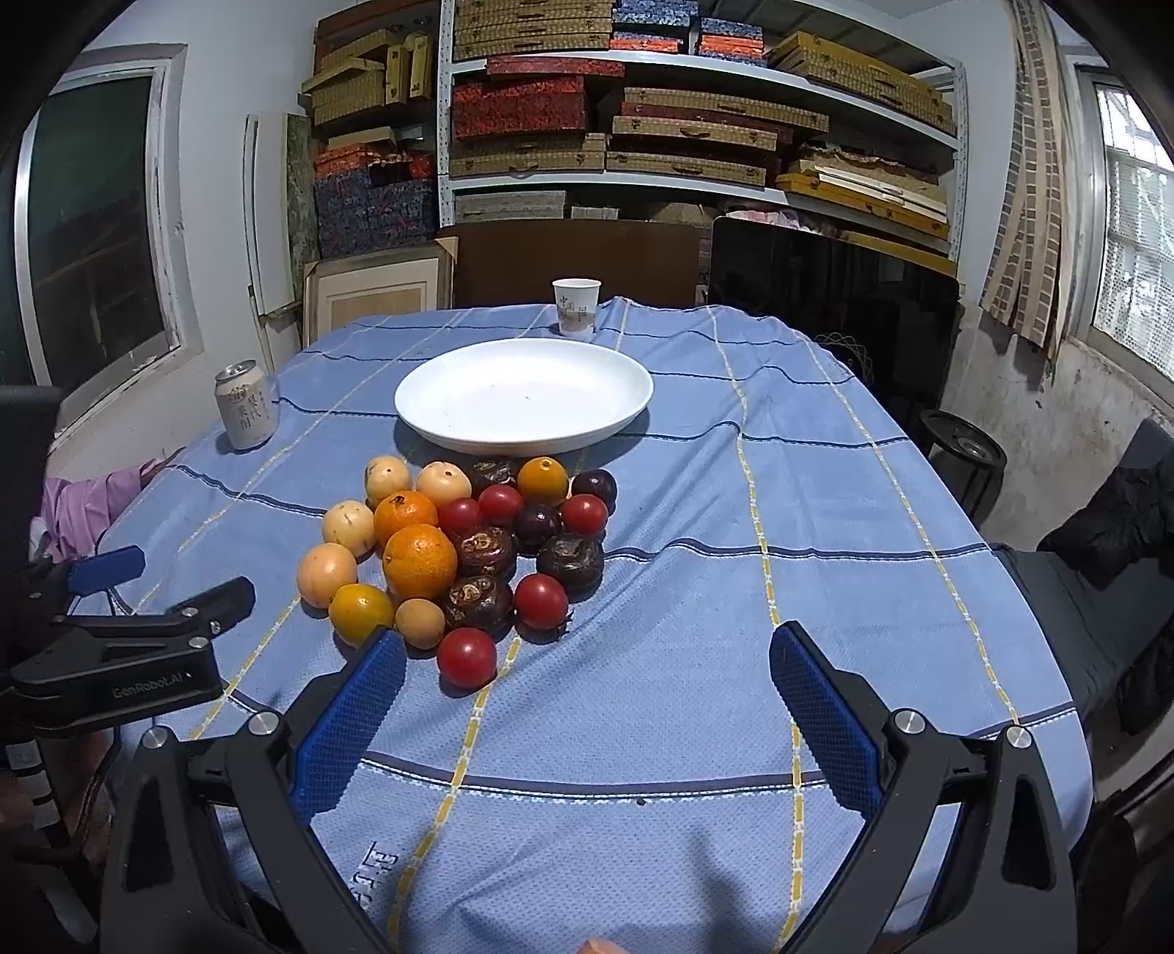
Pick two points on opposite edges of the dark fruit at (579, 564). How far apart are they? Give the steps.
True size ~ 3.9 cm
Opposite edges: (548, 541), (600, 580)
Size in the image = sqrt((600 - 548)**2 + (580 - 541)**2) = 65 px
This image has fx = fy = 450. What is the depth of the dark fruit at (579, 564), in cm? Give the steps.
Distance = focal length * true size / size in the image = 450 * 3.9 / 65 = 27.0 cm
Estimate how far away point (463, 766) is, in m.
0.174
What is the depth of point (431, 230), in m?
1.379
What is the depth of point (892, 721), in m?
0.061
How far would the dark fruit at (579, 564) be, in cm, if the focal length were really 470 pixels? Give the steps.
Distance = focal length * true size / size in the image = 470 * 3.9 / 65 = 28.2 cm
